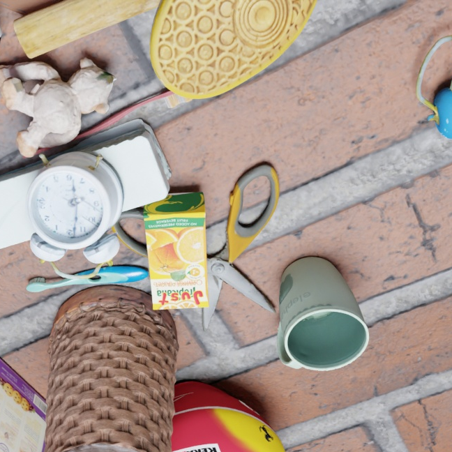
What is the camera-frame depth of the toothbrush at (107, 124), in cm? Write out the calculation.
Edge pixels: (36, 151), (182, 99)
Physical size across the line of sight ≈ 14.5 cm
Apparent size = √((182 − 36)² + (151 − 99)²) = 155 px
Focal length ≈ 640 px
Depth = focal length × physical size / apparent size = 640 × 14.5 / 155 = 59.9 cm
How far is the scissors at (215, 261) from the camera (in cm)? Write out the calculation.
Edge pixels: (118, 237), (276, 172)
Physical size across the line of sight ≈ 18.3 cm
Apparent size = √((276 − 118)² + (237 − 172)²) = 171 px
Depth = focal length × physical size / apparent size = 640 × 18.3 / 171 = 68.5 cm
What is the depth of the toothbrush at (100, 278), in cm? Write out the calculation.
Edge pixels: (28, 283), (148, 271)
Physical size across the line of sight ≈ 13.2 cm
Apparent size = √((148 − 28)² + (283 − 271)²) = 121 px
Depth = focal length × physical size / apparent size = 640 × 13.2 / 121 = 69.8 cm
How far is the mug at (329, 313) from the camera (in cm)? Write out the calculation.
Edge pixels: (321, 257), (321, 370)
Physical size across the line of sight ≈ 12.1 cm
Apparent size = 370 − 257 = 113 px
Depth = focal length × physical size / apparent size = 640 × 12.1 / 113 = 68.5 cm
